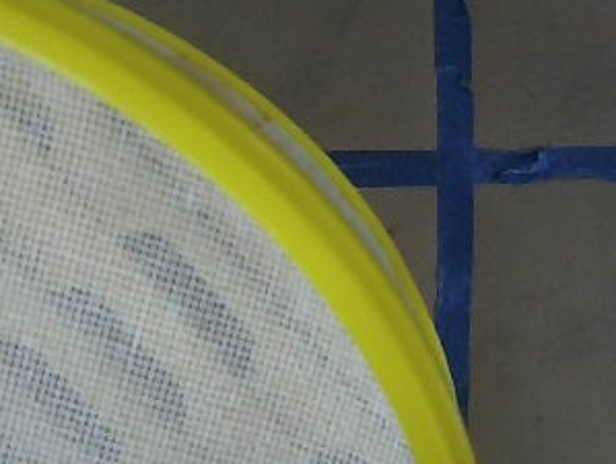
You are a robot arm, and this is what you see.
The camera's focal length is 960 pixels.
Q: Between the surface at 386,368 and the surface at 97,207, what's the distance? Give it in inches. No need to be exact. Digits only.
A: 2
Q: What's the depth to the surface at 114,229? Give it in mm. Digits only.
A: 156
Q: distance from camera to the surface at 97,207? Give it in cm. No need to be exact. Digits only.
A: 16
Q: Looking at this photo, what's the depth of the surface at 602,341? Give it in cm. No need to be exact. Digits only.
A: 26
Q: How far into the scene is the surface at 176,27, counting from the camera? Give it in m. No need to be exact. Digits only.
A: 0.27
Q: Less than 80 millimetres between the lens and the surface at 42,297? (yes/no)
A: no
